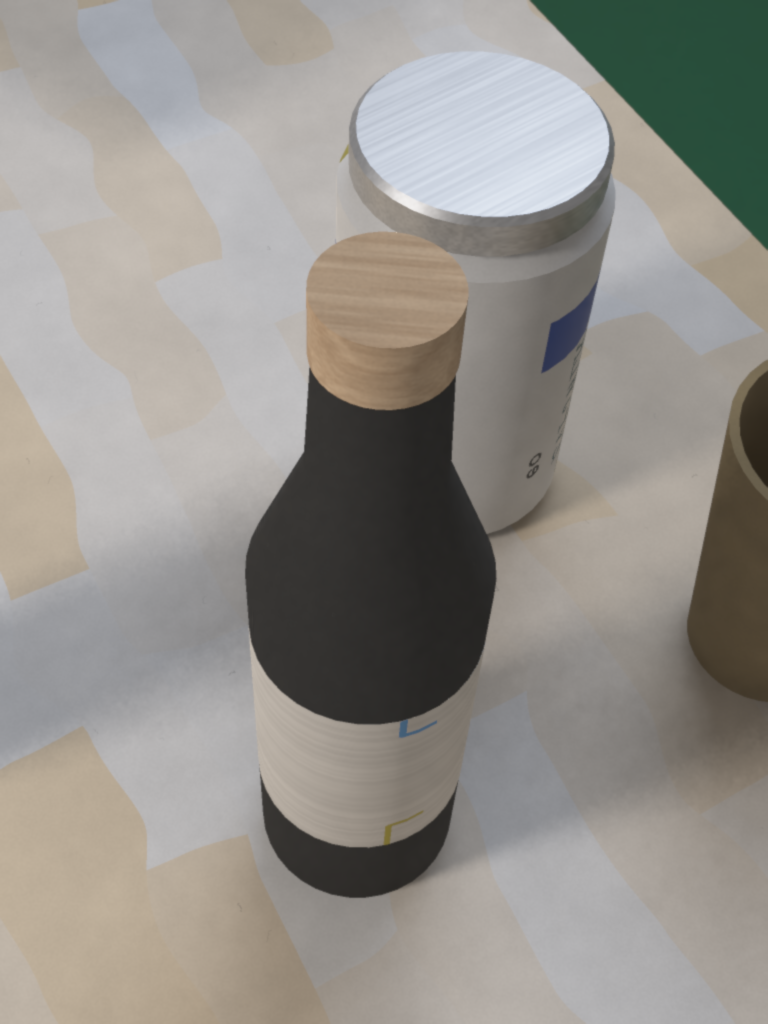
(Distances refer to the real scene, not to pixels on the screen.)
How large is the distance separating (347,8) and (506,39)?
0.081m

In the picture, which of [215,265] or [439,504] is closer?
[439,504]

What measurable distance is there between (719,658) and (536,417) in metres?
0.101

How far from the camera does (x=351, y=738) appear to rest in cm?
33.9

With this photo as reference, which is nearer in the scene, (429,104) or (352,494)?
(352,494)

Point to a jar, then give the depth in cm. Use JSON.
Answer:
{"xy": [513, 233], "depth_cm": 38.6}

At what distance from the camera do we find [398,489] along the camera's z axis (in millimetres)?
282

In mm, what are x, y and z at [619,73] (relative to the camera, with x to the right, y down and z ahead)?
(341, -634, 2015)

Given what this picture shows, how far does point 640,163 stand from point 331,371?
41.5 centimetres

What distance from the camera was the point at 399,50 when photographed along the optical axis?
0.673 m

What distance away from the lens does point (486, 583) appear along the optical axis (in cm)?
32.3

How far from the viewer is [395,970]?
16.30 inches

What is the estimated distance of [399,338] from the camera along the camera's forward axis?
0.818ft

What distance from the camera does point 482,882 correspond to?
0.431 m

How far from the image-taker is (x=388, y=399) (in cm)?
25.9

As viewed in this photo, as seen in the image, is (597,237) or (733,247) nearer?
(597,237)

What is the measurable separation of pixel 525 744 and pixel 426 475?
19.9cm

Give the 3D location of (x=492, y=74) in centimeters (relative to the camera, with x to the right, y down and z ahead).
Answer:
(3.3, -13.2, 41.9)
